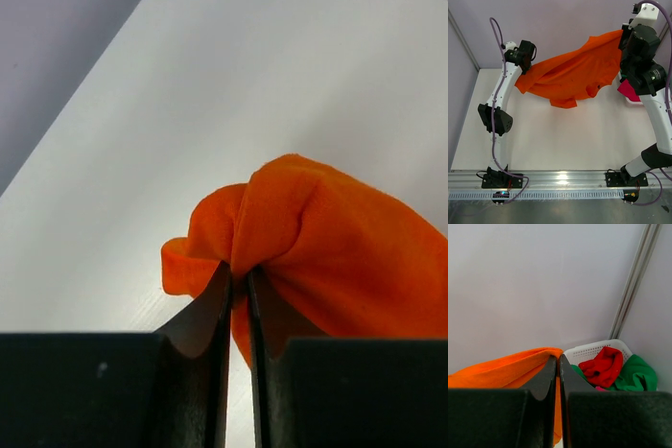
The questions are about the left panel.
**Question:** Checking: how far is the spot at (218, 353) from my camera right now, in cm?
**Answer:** 6.7

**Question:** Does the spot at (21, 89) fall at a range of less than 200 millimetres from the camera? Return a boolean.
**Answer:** false

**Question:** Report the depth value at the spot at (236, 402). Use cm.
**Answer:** 38.7

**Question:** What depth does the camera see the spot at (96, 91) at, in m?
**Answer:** 0.451

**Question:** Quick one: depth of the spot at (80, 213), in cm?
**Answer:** 44.7

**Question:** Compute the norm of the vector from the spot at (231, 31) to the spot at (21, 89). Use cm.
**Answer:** 24.9

